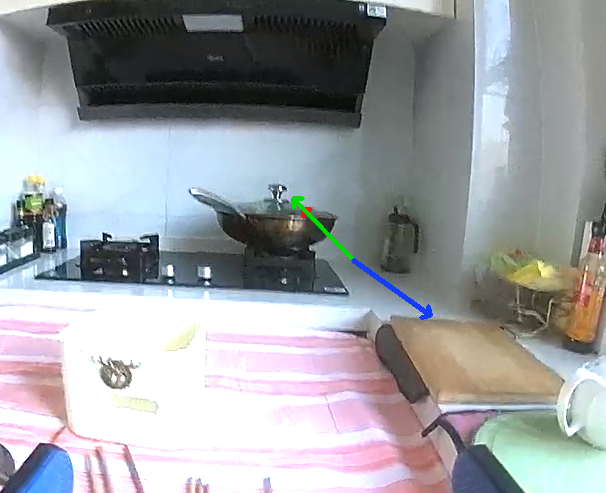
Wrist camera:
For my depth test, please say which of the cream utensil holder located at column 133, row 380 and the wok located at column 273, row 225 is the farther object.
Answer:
the wok
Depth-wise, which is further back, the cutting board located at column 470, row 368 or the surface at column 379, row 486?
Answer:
the cutting board located at column 470, row 368
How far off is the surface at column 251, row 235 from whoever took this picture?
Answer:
about 113.3 cm
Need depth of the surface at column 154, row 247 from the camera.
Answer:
about 128.1 cm
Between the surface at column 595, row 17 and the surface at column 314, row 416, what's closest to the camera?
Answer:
the surface at column 314, row 416
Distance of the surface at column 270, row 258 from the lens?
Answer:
about 116.6 cm
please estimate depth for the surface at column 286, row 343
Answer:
about 86.0 cm
